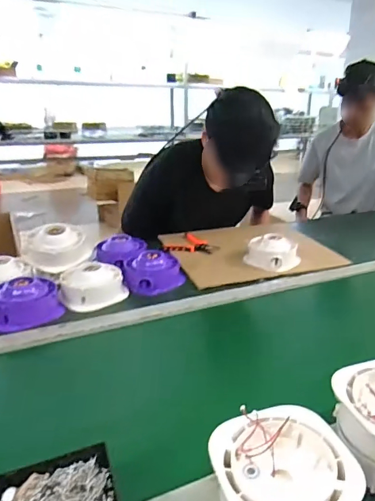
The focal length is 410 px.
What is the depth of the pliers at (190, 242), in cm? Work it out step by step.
Edges: (163, 245), (219, 248)
Physical size across the line of sight ≈ 16.3 cm
Apparent size = sqrt((219 - 163)^2 + (248 - 245)^2) = 56 px
Depth = focal length * physical size / apparent size = 410 * 16.3 / 56 = 119.3 cm
